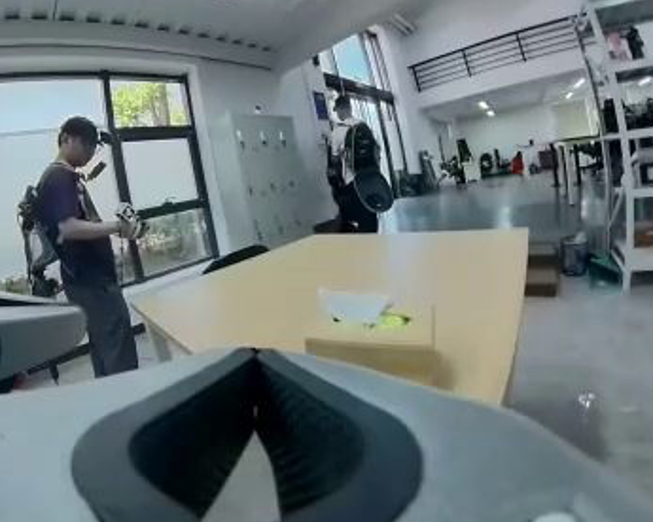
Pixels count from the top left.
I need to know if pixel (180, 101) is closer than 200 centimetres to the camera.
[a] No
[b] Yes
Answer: a
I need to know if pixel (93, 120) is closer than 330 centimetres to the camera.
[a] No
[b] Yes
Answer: b
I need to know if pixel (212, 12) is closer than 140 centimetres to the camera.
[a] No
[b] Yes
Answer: a
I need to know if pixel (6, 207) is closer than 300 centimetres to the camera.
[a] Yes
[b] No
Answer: a
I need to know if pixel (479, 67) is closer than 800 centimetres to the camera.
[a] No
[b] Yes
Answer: b
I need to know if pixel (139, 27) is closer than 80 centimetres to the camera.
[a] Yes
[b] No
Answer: b
